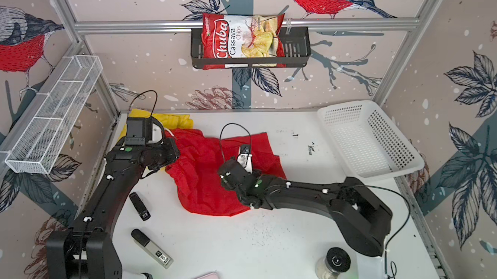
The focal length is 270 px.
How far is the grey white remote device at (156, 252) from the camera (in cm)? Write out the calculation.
Actual size ~ 12.4 cm
Opposite edges: (140, 238), (171, 265)
Size in pixels = sqrt((171 - 140)**2 + (265 - 238)**2) = 41 px
Distance = focal length * actual size / size in pixels = 270 * 12.4 / 41 = 81.7 cm
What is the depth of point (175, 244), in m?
0.86
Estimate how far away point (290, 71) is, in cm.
116.9
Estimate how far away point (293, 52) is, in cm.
96.7
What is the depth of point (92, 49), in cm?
104.7
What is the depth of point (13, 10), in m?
0.73
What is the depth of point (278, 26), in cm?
90.1
